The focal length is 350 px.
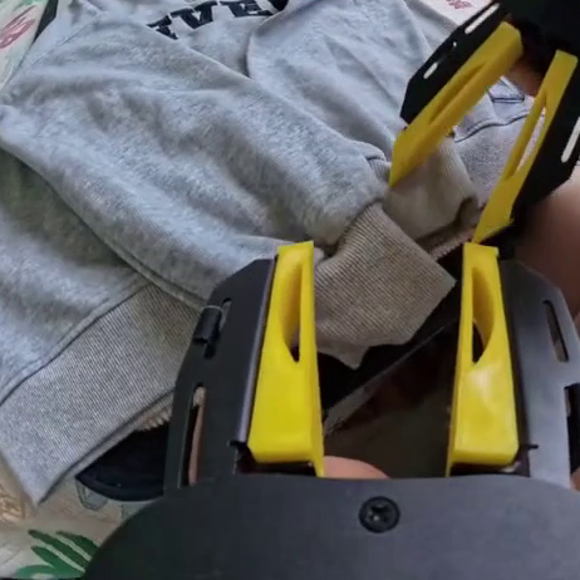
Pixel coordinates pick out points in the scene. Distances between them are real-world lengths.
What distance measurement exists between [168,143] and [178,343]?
7.61 inches

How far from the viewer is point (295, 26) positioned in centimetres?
40.8

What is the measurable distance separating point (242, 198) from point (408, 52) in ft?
1.04

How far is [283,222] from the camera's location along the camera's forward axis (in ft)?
0.86

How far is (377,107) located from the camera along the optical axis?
32.9 cm

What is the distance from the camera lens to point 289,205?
0.26m

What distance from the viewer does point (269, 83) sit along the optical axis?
0.36 m

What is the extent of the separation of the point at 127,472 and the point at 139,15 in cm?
62.7

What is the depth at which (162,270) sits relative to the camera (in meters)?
0.26

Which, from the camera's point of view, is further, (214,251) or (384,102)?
(384,102)

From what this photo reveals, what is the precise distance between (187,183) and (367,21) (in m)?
0.38

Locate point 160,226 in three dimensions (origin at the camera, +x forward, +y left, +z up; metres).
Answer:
(0.268, 0.102, 0.046)

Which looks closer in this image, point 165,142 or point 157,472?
point 157,472

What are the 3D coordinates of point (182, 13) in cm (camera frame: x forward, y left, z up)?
(44.1, 19.7, 40.9)

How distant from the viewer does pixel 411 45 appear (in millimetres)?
384

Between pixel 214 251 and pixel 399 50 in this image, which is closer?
pixel 214 251

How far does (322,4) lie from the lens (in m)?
0.43

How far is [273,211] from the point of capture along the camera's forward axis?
0.885ft

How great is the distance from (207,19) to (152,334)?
0.46 m

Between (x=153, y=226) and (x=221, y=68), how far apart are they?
0.746 ft

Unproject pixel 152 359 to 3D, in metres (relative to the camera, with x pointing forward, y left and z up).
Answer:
(0.254, 0.101, -0.051)
